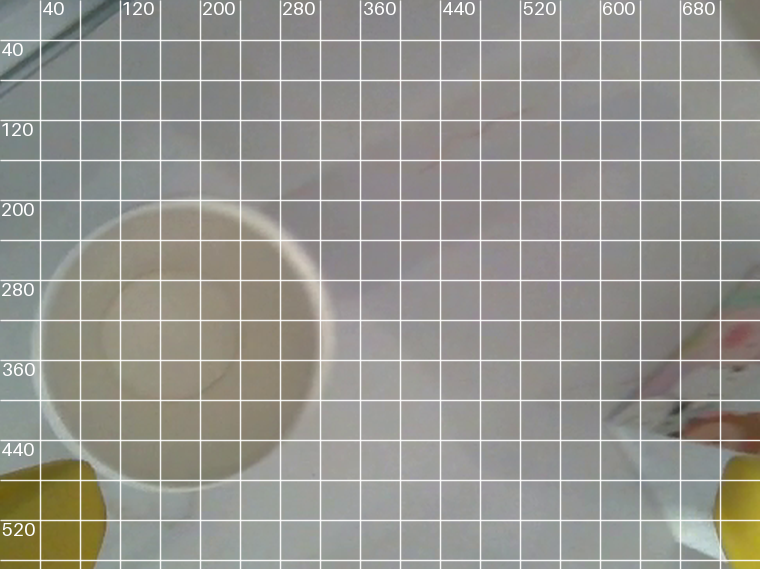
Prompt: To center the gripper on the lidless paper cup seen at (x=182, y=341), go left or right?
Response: Left

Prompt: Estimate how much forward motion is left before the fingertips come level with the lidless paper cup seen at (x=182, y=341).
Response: ~19.8 cm

